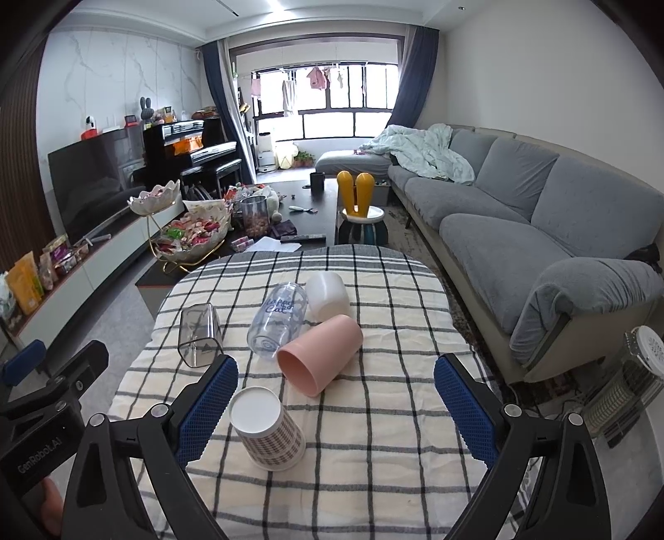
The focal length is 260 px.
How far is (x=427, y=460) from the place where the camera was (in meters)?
0.236

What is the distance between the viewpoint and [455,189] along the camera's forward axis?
1452 mm

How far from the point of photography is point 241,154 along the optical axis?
2.993 metres

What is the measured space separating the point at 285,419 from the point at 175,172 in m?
2.651

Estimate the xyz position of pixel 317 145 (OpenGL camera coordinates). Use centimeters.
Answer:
(-34.3, 266.6, -434.7)

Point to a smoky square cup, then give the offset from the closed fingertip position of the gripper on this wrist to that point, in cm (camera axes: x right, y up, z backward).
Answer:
(199, 334), offset (-20.4, -3.6, -20.8)

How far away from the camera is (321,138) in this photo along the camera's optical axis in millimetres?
4257

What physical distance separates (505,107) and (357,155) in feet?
5.417

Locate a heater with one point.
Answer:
[626, 386]

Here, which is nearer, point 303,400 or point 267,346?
point 303,400

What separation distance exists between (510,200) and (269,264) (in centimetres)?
154.0

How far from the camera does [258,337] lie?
34.0cm

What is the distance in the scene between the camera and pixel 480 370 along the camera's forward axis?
335mm

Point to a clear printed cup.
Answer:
[278, 320]

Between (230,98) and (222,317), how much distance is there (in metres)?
3.590

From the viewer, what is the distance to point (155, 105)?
1.741 metres

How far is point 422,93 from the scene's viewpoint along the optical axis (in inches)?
98.86

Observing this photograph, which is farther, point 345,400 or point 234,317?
point 234,317

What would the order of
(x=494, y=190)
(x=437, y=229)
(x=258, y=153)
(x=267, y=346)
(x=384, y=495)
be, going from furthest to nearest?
(x=258, y=153)
(x=494, y=190)
(x=437, y=229)
(x=267, y=346)
(x=384, y=495)

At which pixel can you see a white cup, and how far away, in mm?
(327, 295), 413 mm

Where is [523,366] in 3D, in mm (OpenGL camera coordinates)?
(542, -234, -567)

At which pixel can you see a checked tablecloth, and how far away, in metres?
(373, 420), 0.290 metres

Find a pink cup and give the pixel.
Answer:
(321,353)
